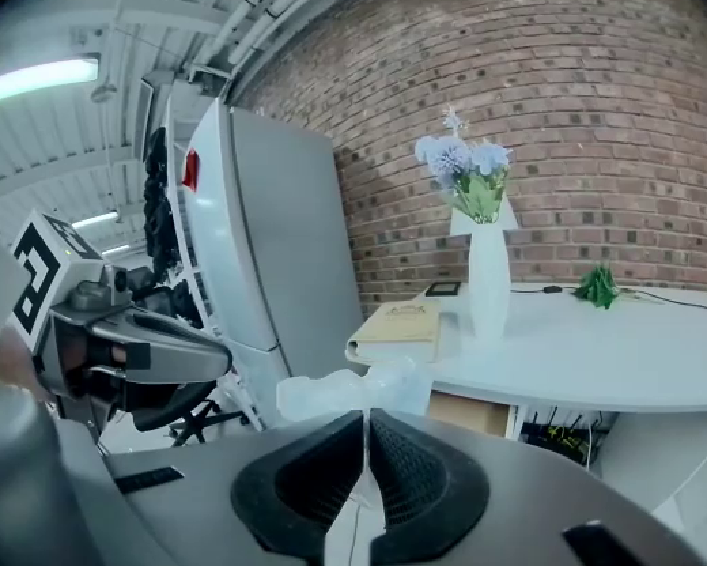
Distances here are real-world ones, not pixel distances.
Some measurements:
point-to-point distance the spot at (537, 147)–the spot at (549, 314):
59.7 centimeters
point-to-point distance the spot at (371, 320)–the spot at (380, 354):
10.7 centimeters
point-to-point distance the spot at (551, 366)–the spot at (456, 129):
39.5 centimeters
